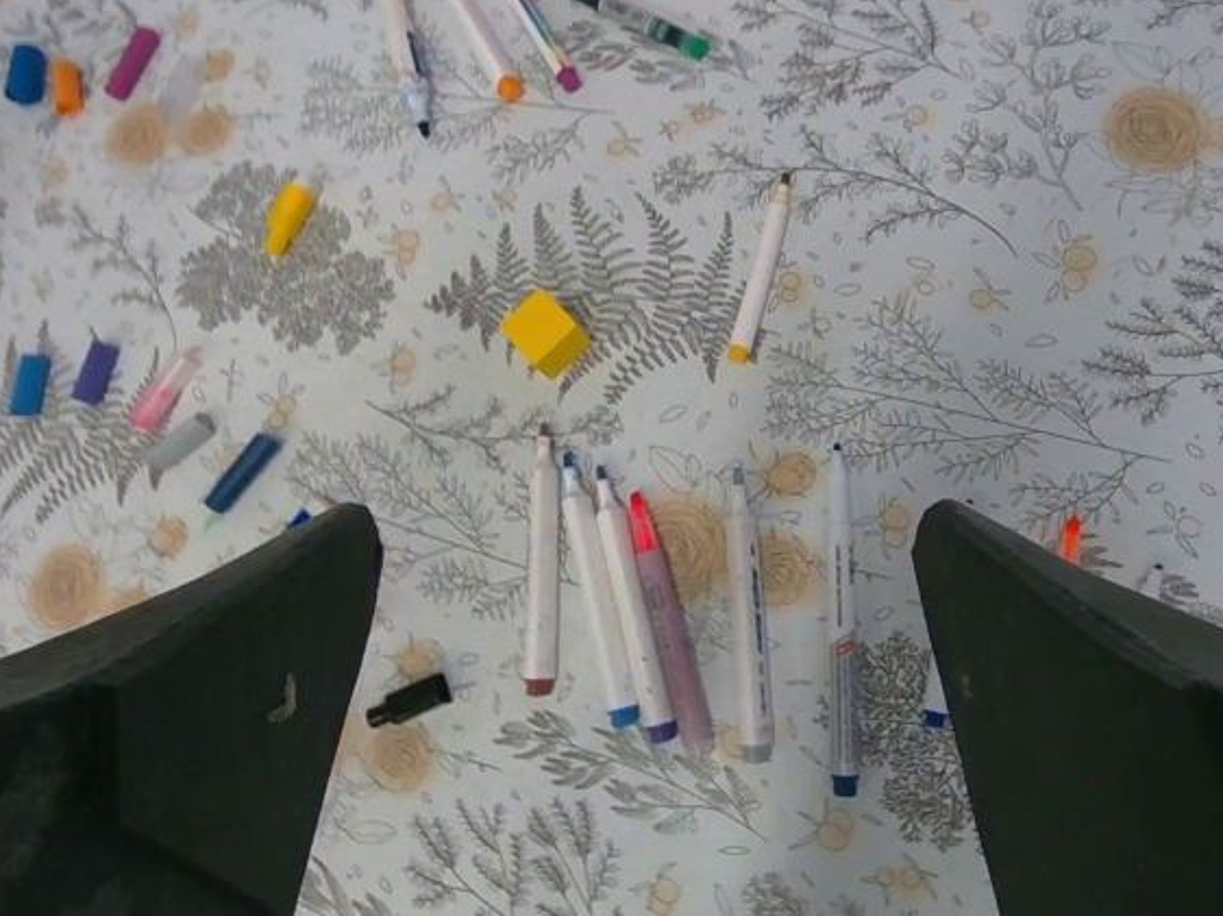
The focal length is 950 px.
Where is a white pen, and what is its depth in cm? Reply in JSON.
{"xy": [740, 525], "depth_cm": 37.2}
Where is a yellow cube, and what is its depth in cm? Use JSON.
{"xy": [542, 329], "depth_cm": 39.5}
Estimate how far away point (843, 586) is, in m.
0.36
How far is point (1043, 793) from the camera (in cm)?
10.2
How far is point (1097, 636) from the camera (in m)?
0.09
